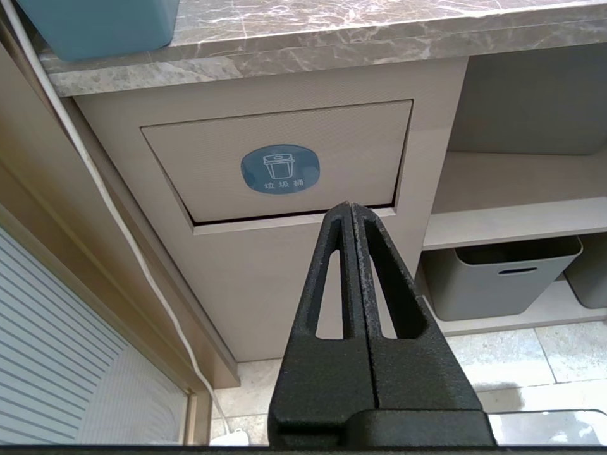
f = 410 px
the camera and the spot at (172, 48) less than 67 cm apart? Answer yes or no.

yes

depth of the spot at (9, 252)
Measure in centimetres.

roughly 44.7 cm

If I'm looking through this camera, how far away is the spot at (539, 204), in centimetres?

roughly 74.6 cm

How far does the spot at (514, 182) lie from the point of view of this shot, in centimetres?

roughly 78.2 cm

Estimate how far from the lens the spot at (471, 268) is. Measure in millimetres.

roughly 825 mm

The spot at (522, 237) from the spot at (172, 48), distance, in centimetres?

roughly 63.9 cm

